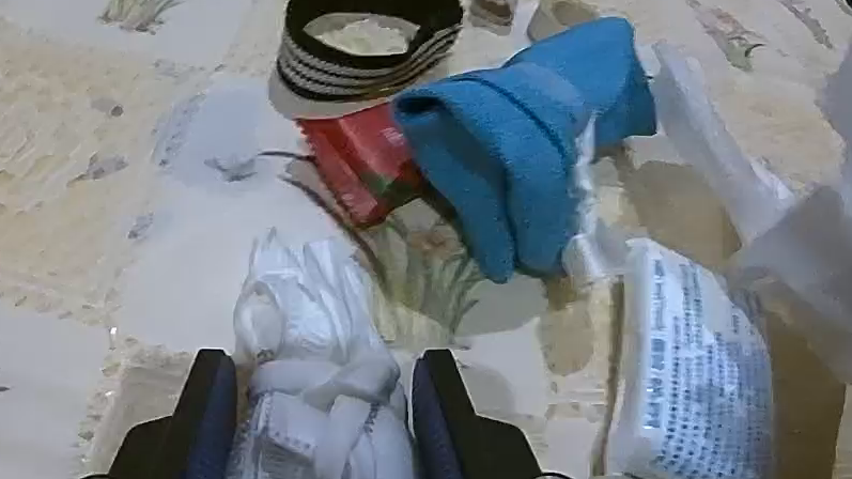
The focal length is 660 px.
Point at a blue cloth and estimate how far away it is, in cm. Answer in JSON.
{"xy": [489, 137], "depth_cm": 15.3}
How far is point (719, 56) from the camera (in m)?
0.30
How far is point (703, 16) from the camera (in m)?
0.34
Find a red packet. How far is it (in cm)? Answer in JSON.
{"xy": [365, 161], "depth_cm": 18.4}
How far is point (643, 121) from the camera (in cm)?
21.2
